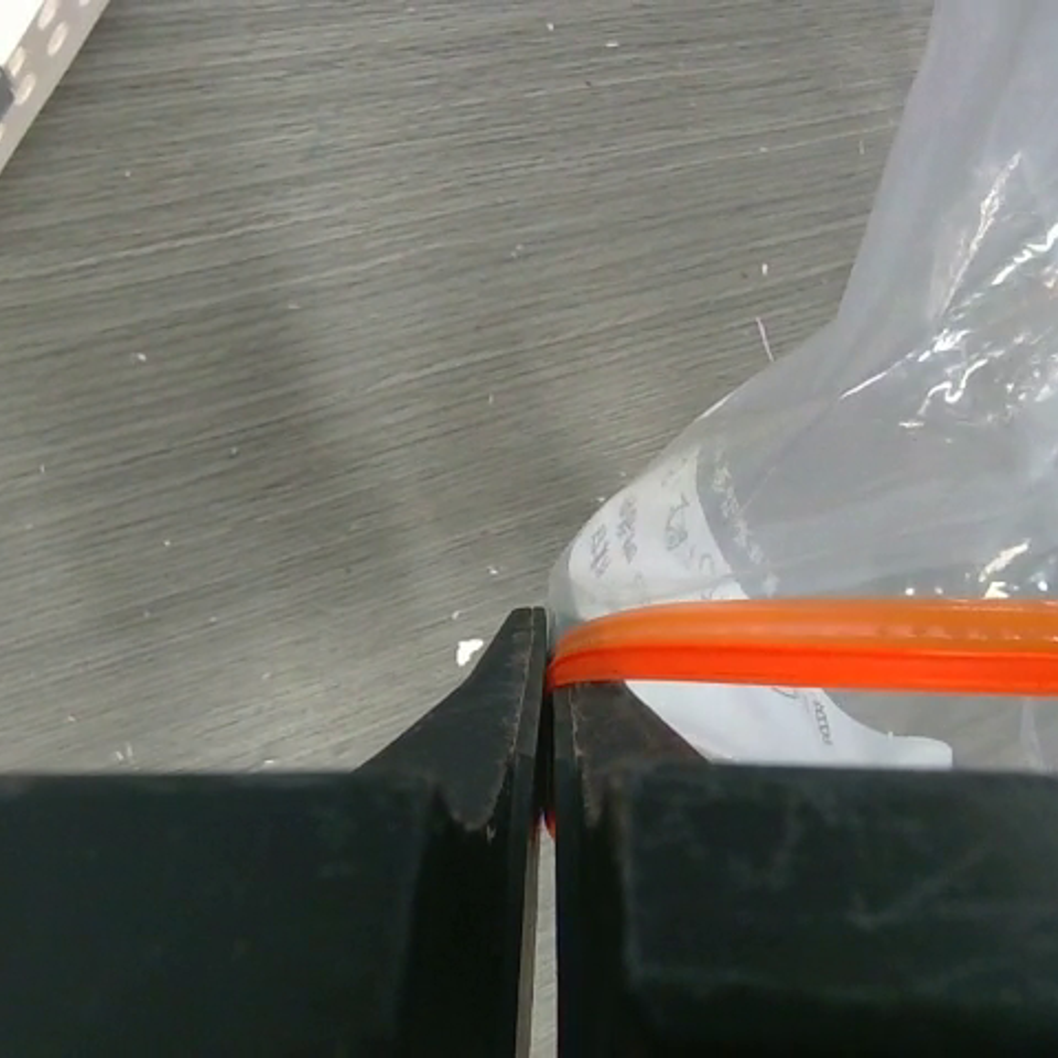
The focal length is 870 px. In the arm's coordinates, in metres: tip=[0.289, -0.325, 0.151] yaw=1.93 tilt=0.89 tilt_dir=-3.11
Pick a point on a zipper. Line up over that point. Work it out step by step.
Zipper: at (909, 646)
Spot straight below the gripper: (543, 630)
Error right in the image ≈ 0.028 m
Error up in the image ≈ 0.006 m
Image right, in the arm's axes = (cos(yaw), sin(yaw)) = (cos(1.93), sin(1.93)) = (-0.352, 0.936)
Image up, in the arm's axes = (-sin(yaw), cos(yaw)) = (-0.936, -0.352)
Move = error right × image right + error up × image up = 0.028 × (-0.352, 0.936) + 0.006 × (-0.936, -0.352) = (-0.015, 0.024) m
New position = tip + move = (0.289, -0.325) + (-0.015, 0.024) = (0.274, -0.301) m
Distance to move = √((-0.015)² + 0.024²) = 0.028 m
Lined up already (within 0.02 m)? 0.028 ≥ 0.02, so no
